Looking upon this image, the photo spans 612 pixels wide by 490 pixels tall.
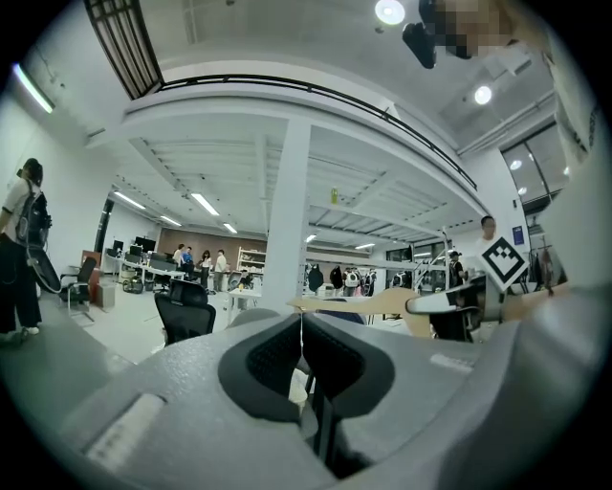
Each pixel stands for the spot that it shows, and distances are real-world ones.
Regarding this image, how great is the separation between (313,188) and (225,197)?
2255mm

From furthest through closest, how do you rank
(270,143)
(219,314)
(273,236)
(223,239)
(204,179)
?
(223,239) → (219,314) → (204,179) → (270,143) → (273,236)

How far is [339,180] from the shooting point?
2404 millimetres

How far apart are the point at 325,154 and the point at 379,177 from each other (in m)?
1.03

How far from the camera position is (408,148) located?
1.47 meters

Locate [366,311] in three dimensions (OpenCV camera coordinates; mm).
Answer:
(109, 119, 225)

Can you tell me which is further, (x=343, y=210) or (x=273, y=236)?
(x=343, y=210)

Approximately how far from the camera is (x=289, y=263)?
35.71 inches

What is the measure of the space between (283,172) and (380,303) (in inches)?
41.06

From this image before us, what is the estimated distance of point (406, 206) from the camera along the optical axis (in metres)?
2.92

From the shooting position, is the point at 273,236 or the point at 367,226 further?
the point at 367,226

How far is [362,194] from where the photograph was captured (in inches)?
104.66

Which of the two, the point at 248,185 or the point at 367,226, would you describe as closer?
the point at 367,226

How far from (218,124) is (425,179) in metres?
2.73

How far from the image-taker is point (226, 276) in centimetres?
483.3

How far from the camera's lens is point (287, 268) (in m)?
0.90

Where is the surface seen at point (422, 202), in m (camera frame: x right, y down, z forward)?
(2.656, -0.915, 2.637)

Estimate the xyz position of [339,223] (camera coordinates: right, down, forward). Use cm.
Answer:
(42.2, -22.9, 163.5)

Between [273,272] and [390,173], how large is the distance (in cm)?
226.6

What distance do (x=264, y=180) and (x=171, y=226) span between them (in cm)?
472.3

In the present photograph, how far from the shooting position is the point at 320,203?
1141 millimetres

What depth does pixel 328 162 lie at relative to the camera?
1983mm

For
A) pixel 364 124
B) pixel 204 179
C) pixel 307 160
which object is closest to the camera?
pixel 307 160
